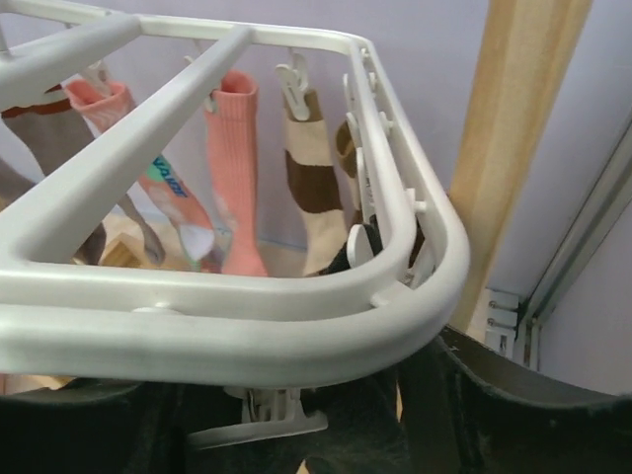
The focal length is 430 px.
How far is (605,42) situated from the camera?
336 millimetres

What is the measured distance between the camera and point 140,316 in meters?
0.078

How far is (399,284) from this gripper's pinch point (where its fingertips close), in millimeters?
58

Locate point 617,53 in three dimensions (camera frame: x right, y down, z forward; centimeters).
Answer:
(24.7, -15.0, 33.7)

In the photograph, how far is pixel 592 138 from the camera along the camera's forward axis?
39.9 centimetres

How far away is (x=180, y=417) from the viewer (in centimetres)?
8.7

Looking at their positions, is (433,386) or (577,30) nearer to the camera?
(577,30)

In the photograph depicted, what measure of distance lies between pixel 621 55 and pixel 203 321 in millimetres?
408

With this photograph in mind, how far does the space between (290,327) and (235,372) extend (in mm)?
13

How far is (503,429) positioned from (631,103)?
415 mm

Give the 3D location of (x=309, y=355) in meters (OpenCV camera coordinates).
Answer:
(-0.001, 0.021, 0.075)

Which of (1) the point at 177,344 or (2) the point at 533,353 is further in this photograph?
(2) the point at 533,353

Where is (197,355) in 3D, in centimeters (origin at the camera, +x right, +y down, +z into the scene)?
(-2.1, 2.1, 7.5)

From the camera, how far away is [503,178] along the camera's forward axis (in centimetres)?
10.2

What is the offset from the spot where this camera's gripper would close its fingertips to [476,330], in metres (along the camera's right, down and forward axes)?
(0.229, 0.113, 0.454)

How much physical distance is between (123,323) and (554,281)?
59.4 centimetres

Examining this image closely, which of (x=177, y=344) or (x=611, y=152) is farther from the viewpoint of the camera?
(x=611, y=152)

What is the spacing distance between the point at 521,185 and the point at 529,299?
583 mm

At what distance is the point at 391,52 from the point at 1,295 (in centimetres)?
40.4

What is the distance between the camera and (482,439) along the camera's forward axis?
69 millimetres

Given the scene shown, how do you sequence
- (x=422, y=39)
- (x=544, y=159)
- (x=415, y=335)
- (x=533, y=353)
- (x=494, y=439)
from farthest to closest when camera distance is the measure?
(x=533, y=353) → (x=544, y=159) → (x=422, y=39) → (x=415, y=335) → (x=494, y=439)

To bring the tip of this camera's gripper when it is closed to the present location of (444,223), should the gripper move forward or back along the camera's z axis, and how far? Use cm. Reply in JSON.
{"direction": "back", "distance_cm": 3.7}

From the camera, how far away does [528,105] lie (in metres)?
0.087

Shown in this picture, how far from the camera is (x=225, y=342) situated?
2.96 inches

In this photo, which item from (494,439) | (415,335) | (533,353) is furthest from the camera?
(533,353)

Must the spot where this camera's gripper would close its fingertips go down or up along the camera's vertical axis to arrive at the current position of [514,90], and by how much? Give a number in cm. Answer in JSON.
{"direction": "up", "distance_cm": 5.2}

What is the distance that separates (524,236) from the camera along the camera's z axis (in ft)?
1.740
